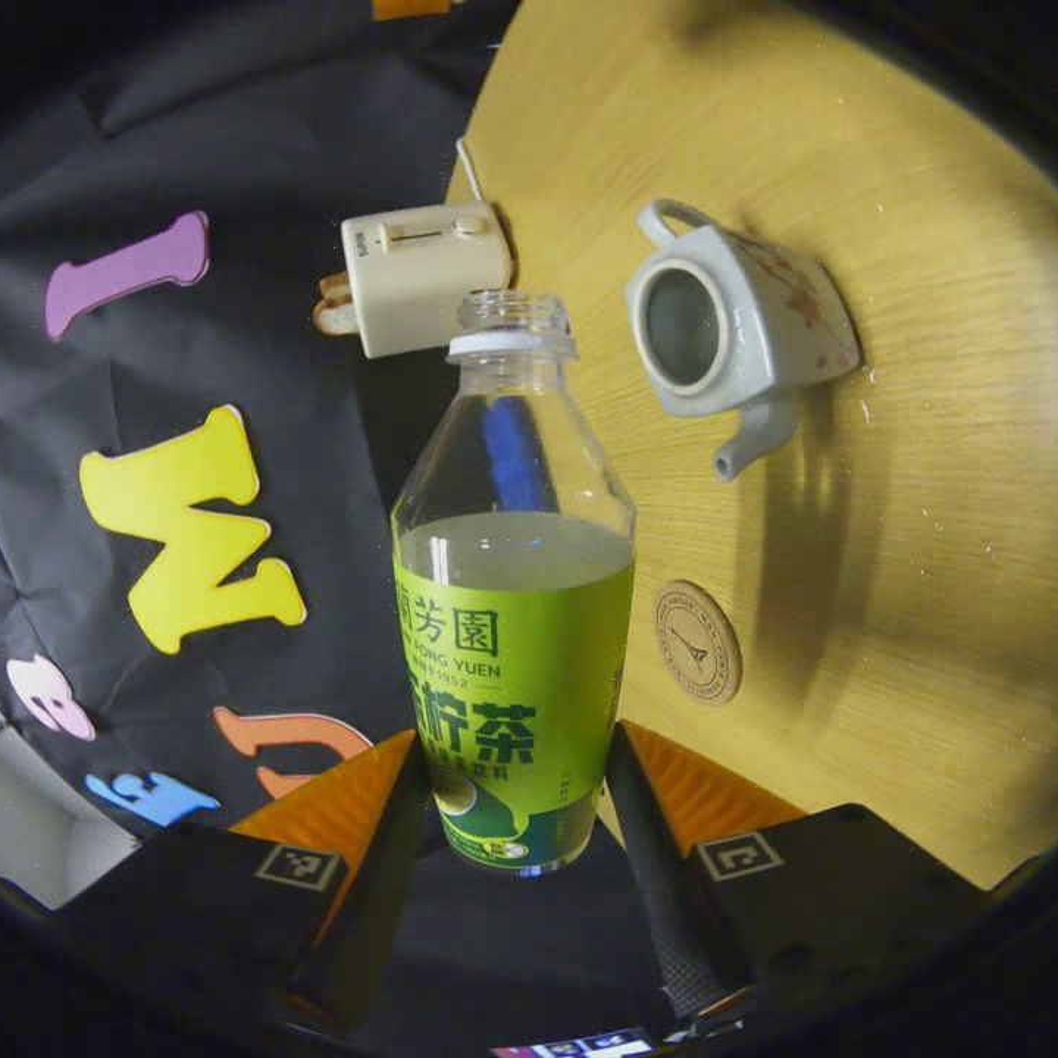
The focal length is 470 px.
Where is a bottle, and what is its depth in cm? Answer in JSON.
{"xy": [513, 588], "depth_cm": 9.2}
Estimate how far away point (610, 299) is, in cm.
26.0
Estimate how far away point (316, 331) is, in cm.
57.1
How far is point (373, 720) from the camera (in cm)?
66.6
